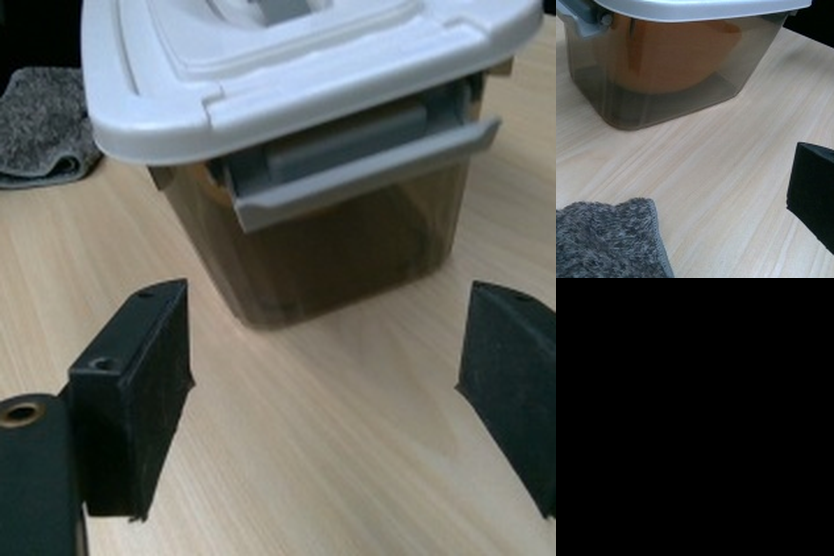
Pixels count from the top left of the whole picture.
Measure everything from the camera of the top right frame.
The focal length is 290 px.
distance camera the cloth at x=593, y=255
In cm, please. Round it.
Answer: 15 centimetres.
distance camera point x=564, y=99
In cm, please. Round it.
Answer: 28 centimetres.
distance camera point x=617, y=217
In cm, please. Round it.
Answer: 19 centimetres.
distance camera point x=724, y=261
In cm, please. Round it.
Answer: 21 centimetres.
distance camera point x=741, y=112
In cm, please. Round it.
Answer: 36 centimetres.
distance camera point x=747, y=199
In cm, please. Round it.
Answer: 26 centimetres.
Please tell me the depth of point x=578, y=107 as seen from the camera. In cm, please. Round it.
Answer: 28 centimetres.
